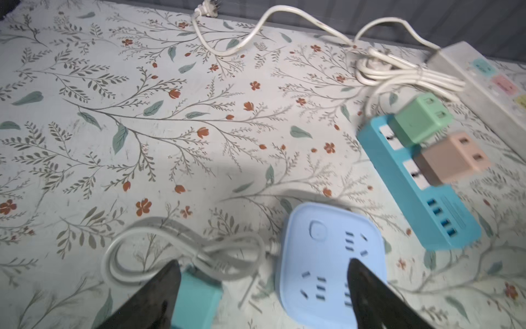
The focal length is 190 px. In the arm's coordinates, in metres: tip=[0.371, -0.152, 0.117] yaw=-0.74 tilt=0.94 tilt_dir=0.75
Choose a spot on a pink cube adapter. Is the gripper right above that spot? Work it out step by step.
Pink cube adapter: at (452, 162)
Going straight down, the gripper lands at: (251, 269)
Offset right in the picture ≈ 0.199 m
Offset up in the picture ≈ 0.088 m
Picture right, in the arm's axes = (cos(yaw), sin(yaw)) = (cos(-0.74), sin(-0.74)) = (0.738, -0.674)
Picture up, in the arm's axes = (-sin(yaw), cos(yaw)) = (0.674, 0.738)
Move = offset right × picture right + offset up × picture up = 0.199 × (0.738, -0.674) + 0.088 × (0.674, 0.738) = (0.206, -0.069) m
Goal = tip + move = (0.371, -0.152) + (0.206, -0.069) = (0.577, -0.221) m
Length of the move = √(0.206² + (-0.069)²) = 0.217 m
Lined up (within 0.02 m)? 0.217 ≥ 0.02, so no
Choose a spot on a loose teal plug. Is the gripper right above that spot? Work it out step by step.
Loose teal plug: at (196, 296)
Going straight down, the gripper lands at: (251, 269)
Offset right in the picture ≈ -0.046 m
Offset up in the picture ≈ -0.018 m
Picture right, in the arm's axes = (cos(yaw), sin(yaw)) = (cos(-0.74), sin(-0.74)) = (0.738, -0.674)
Picture up, in the arm's axes = (-sin(yaw), cos(yaw)) = (0.674, 0.738)
Move = offset right × picture right + offset up × picture up = -0.046 × (0.738, -0.674) + (-0.018) × (0.674, 0.738) = (-0.046, 0.018) m
Goal = tip + move = (0.371, -0.152) + (-0.046, 0.018) = (0.325, -0.134) m
Length of the move = √((-0.046)² + 0.018²) = 0.049 m
Lined up (within 0.02 m)? 0.049 ≥ 0.02, so no
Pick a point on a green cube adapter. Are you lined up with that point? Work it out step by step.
Green cube adapter: at (418, 119)
Going straight down, the gripper lands at: (251, 269)
Offset right in the picture ≈ 0.180 m
Offset up in the picture ≈ 0.136 m
Picture right, in the arm's axes = (cos(yaw), sin(yaw)) = (cos(-0.74), sin(-0.74)) = (0.738, -0.674)
Picture up, in the arm's axes = (-sin(yaw), cos(yaw)) = (0.674, 0.738)
Move = offset right × picture right + offset up × picture up = 0.180 × (0.738, -0.674) + 0.136 × (0.674, 0.738) = (0.225, -0.021) m
Goal = tip + move = (0.371, -0.152) + (0.225, -0.021) = (0.596, -0.173) m
Length of the move = √(0.225² + (-0.021)²) = 0.226 m
Lined up (within 0.02 m)? 0.226 ≥ 0.02, so no
